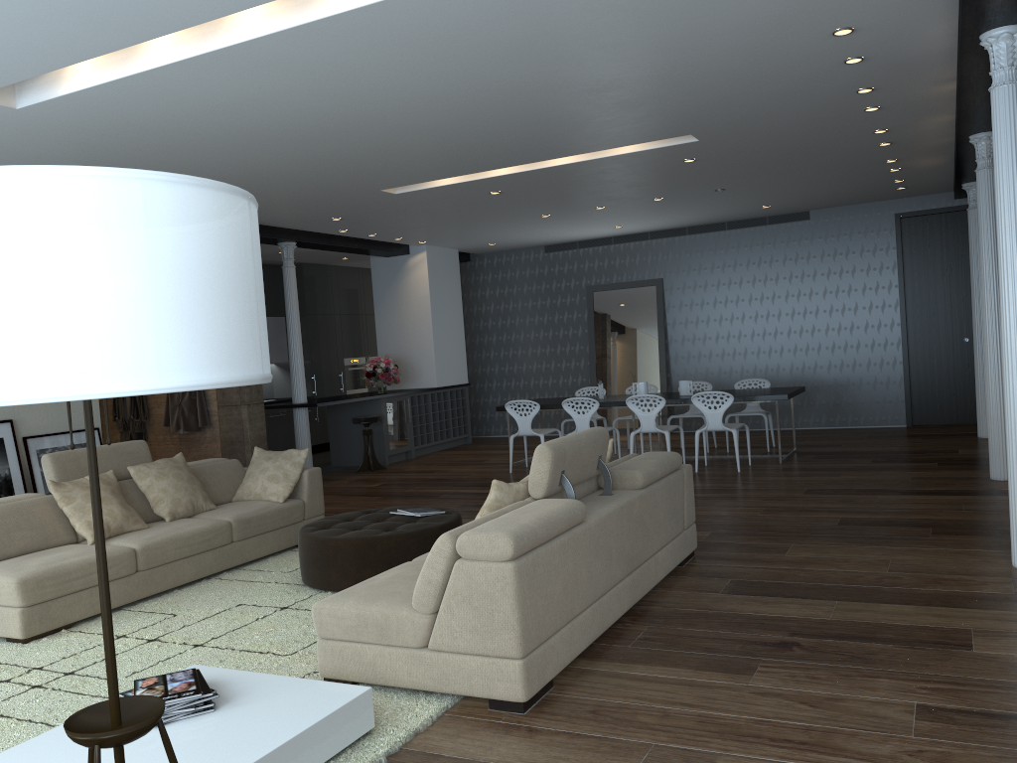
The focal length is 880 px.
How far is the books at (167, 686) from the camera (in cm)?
319.6
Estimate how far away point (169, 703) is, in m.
3.19
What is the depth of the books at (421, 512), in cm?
580.7
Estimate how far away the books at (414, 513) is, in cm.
579.4
